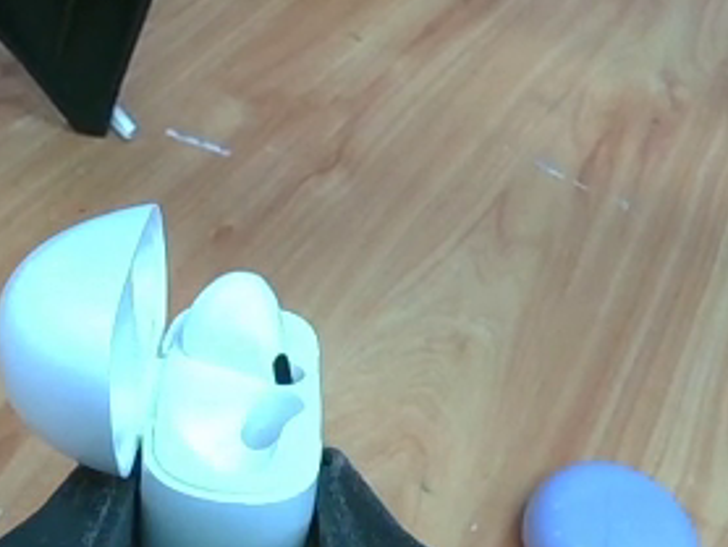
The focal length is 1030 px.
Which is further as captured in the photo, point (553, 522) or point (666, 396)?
point (666, 396)

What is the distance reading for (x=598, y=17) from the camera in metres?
0.523

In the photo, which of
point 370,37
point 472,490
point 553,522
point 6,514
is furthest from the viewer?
point 370,37

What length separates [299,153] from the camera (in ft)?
1.310

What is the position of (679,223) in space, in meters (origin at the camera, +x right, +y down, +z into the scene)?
(0.124, -0.019, 0.426)

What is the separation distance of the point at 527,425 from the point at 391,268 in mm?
74

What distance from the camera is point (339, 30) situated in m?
0.462

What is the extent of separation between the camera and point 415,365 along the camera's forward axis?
1.118 feet

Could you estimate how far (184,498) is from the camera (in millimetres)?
105

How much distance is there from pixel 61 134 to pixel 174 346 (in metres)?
0.272

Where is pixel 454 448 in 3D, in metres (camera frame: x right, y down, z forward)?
(0.027, 0.055, 0.322)

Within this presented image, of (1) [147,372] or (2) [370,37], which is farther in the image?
(2) [370,37]

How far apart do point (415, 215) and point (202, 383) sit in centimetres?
27.8

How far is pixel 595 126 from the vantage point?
458 millimetres

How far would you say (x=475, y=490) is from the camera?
0.314 meters

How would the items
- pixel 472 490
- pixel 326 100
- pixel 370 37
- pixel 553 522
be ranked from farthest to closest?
pixel 370 37 → pixel 326 100 → pixel 472 490 → pixel 553 522

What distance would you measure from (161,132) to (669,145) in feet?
0.721

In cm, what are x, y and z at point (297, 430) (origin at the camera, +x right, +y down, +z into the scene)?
(-0.8, 1.8, 11.7)

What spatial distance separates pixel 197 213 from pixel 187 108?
58 millimetres

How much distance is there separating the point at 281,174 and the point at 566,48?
0.579 feet

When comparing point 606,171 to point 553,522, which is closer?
point 553,522

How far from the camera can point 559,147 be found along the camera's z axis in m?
0.442

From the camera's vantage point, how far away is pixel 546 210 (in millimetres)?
411
